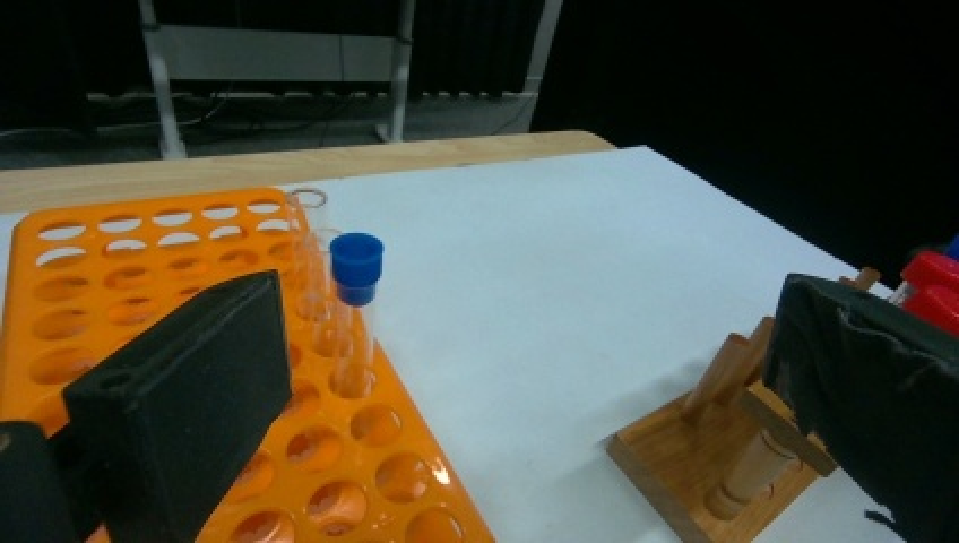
What does the blue cap at (353,247) measure across, in m?
0.014 meters

Report the longest visible dimension of the blue cap at (353,247). [m]
0.023 meters

Of the blue cap at (353,247) and the wooden stand at (720,483), which one is farther from the camera?
a: the blue cap
b: the wooden stand
b

What is the distance between the blue cap at (353,247) and the wooden stand at (720,483), measured point to point?
a: 0.362 meters
b: 0.185 meters
b

